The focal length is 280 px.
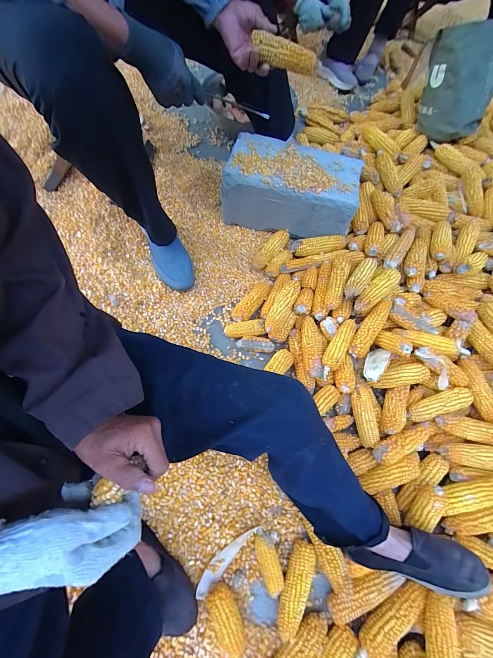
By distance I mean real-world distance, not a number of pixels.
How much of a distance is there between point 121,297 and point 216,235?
13.93 inches

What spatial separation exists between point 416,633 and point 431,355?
55.2 cm

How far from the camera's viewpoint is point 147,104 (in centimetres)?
116.8

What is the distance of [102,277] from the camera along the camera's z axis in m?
0.807

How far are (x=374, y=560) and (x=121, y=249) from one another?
0.975 metres

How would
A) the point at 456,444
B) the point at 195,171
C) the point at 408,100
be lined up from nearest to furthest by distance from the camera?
the point at 456,444 → the point at 195,171 → the point at 408,100

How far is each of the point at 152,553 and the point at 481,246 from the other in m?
1.197

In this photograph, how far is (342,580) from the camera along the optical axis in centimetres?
53.4

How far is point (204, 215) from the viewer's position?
954 millimetres

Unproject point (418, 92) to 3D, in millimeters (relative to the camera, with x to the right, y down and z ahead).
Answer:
(815, -1120, 1346)

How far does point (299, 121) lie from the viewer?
127.3 cm

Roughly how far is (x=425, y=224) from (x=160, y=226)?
2.806 ft

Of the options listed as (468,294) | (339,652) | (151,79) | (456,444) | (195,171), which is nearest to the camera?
(339,652)

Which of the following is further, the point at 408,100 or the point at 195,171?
the point at 408,100

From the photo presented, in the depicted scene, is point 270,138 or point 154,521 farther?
point 270,138

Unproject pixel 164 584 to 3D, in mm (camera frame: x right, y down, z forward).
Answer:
(-147, 460, 511)

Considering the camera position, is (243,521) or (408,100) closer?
(243,521)

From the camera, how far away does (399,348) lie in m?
0.672

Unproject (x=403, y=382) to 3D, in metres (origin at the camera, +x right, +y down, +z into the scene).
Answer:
(0.390, 0.132, 0.705)

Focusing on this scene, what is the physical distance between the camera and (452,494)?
0.618 metres

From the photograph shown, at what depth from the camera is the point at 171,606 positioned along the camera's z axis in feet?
1.688

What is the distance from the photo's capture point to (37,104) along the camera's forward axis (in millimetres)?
444

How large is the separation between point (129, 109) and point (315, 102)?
1220mm
